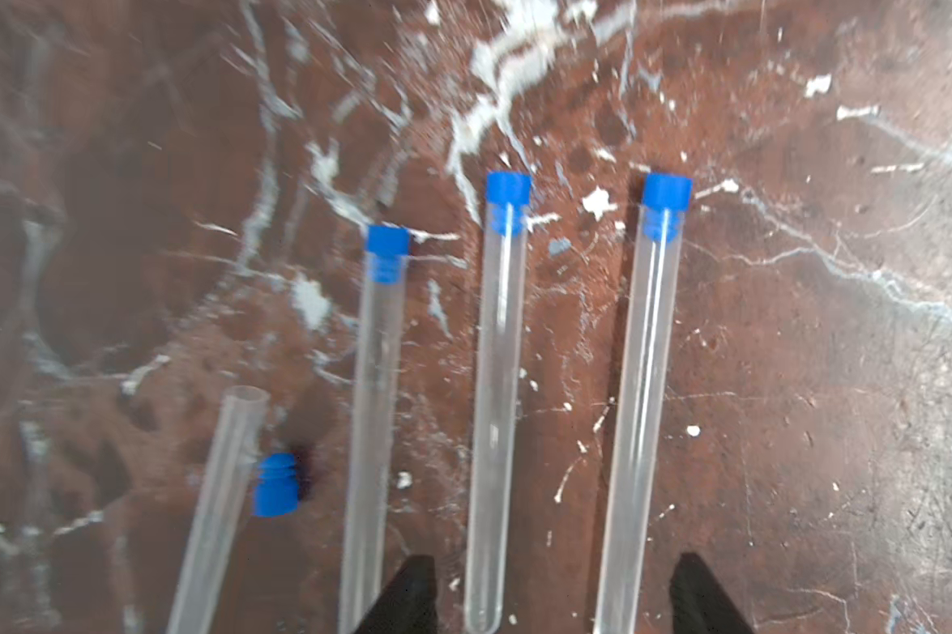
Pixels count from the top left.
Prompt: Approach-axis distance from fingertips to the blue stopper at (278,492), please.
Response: about 3.7 inches

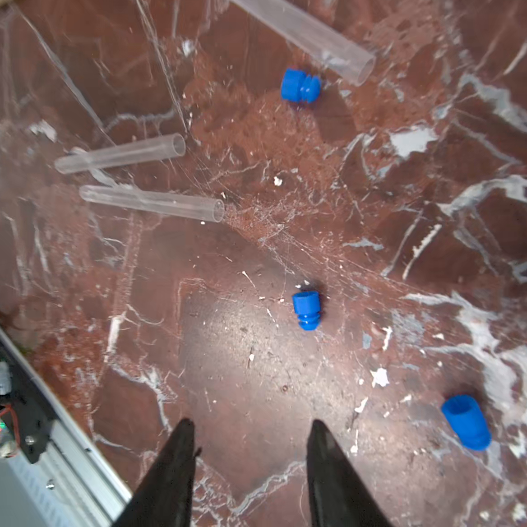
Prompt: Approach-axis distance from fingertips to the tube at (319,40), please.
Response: about 6.1 inches

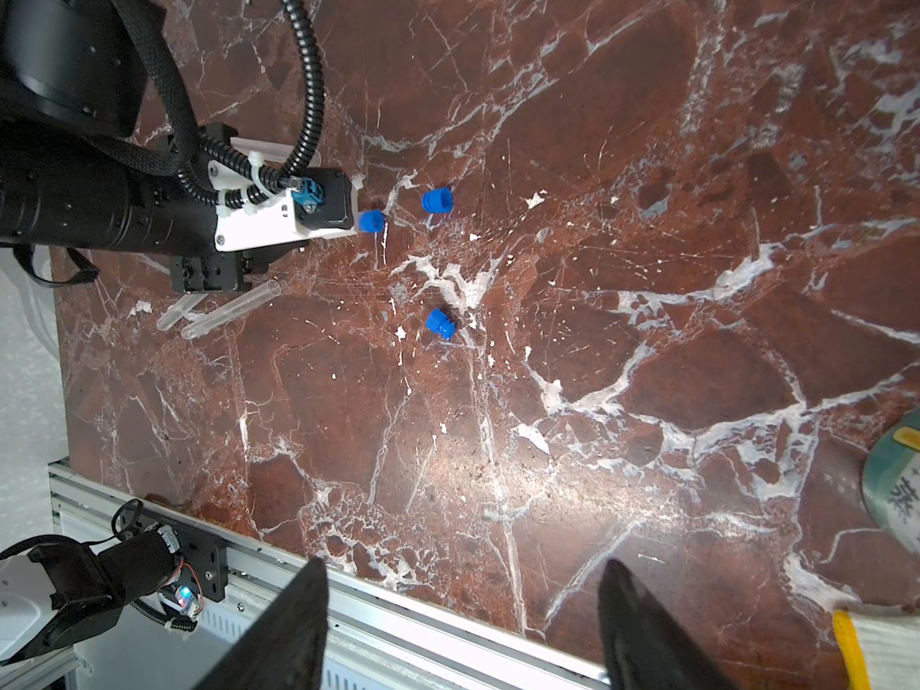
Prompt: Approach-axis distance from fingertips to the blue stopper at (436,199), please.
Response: about 9.5 inches

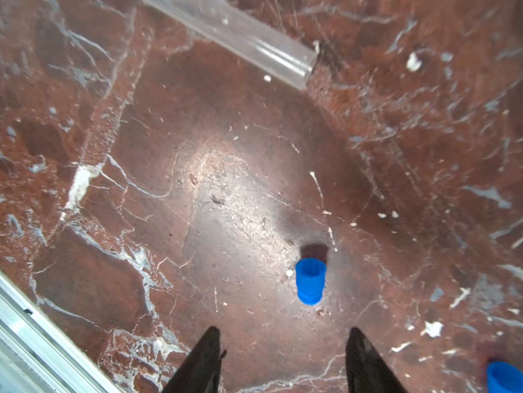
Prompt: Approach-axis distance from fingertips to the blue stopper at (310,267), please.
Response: about 1.6 inches

